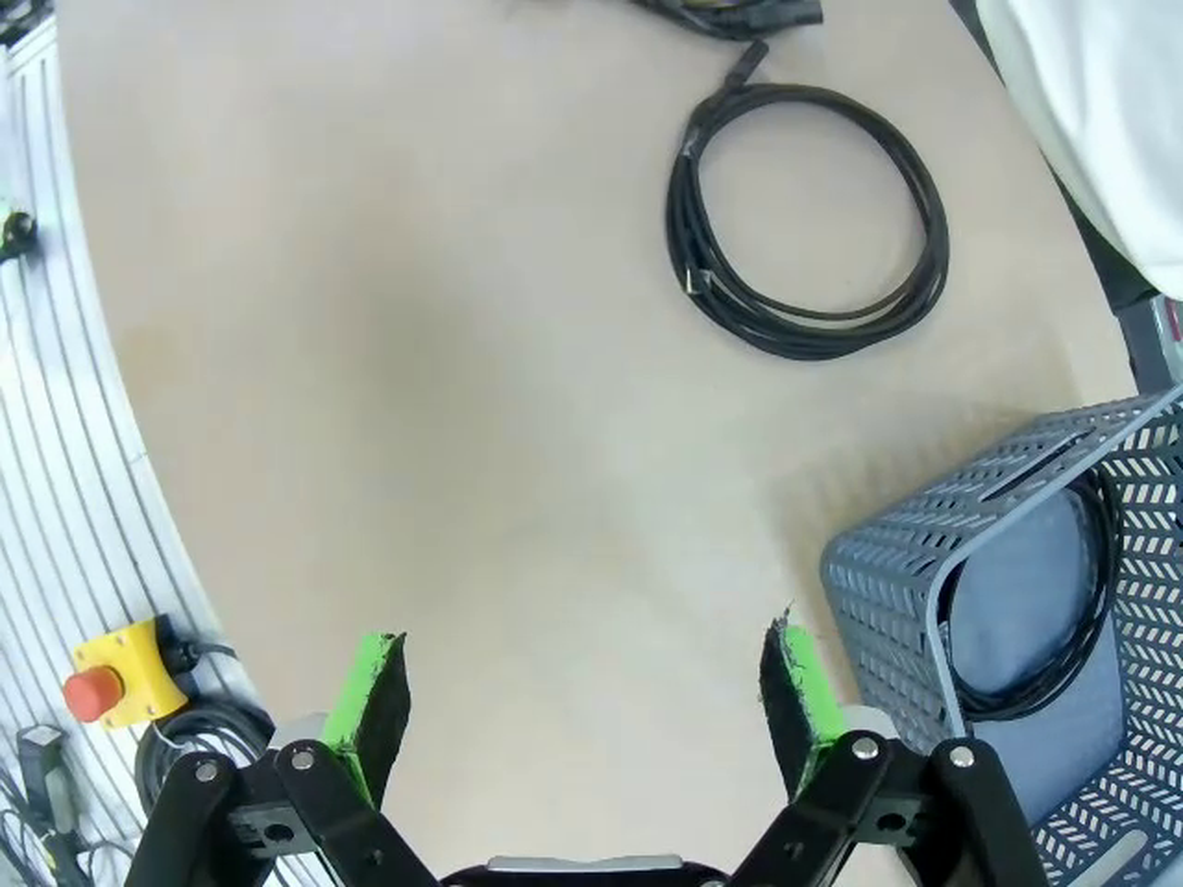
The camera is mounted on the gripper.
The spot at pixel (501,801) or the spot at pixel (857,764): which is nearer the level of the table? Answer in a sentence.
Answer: Of the spot at pixel (501,801) and the spot at pixel (857,764), the spot at pixel (501,801) is lower.
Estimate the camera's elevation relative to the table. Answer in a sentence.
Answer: The lens's height over the table is 0.332 m.
